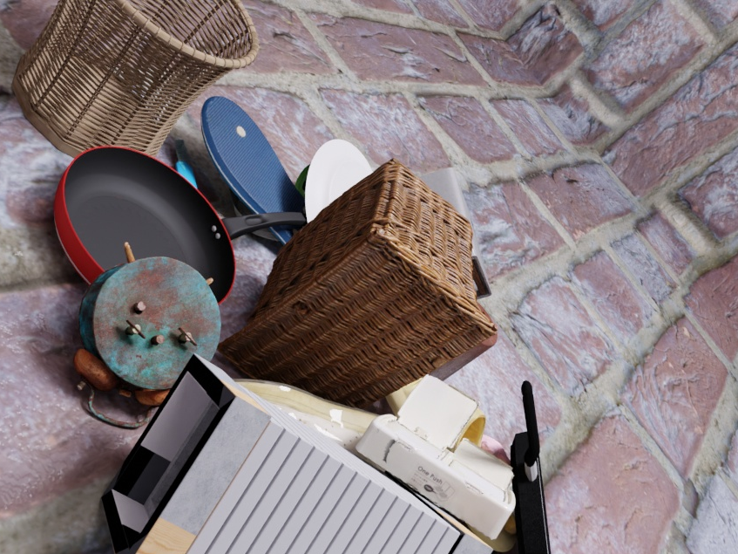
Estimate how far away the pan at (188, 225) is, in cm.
89.6
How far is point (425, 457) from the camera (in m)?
0.722
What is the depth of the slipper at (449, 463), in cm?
92.8
